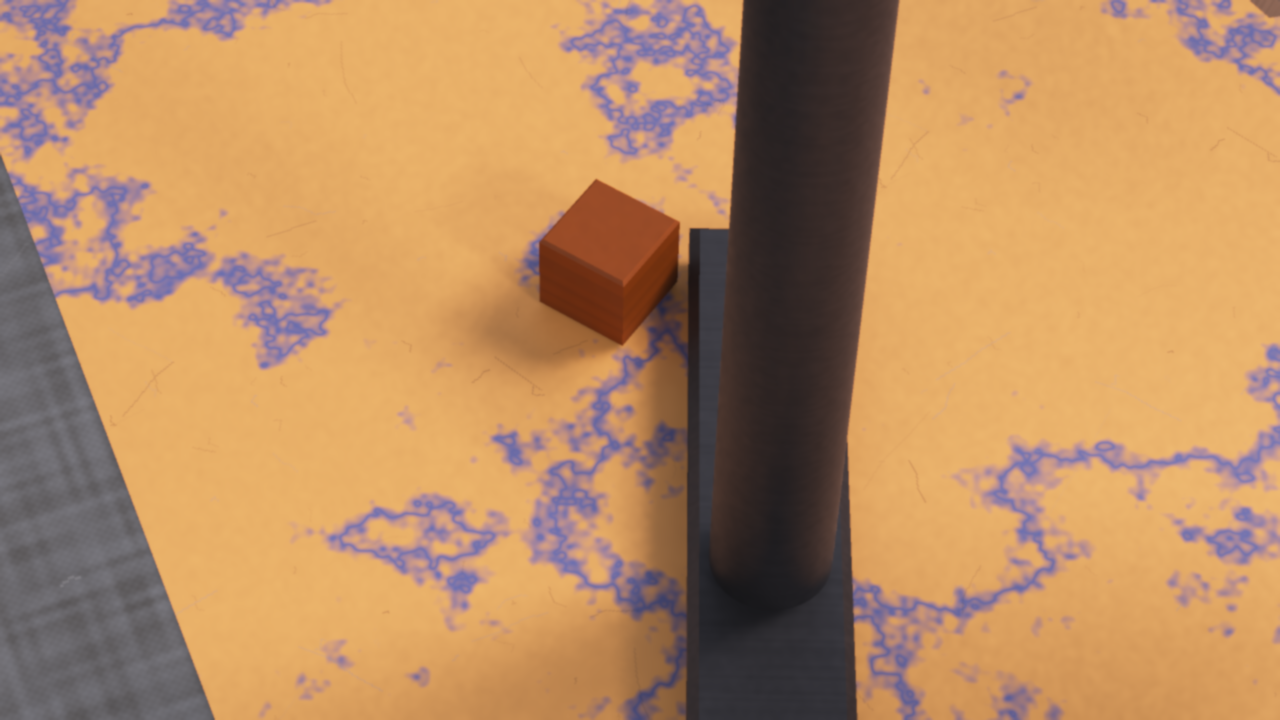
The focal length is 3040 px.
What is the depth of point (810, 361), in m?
0.489
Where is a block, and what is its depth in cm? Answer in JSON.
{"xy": [609, 261], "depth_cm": 58.5}
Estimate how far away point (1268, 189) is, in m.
0.625
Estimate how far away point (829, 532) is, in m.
0.536
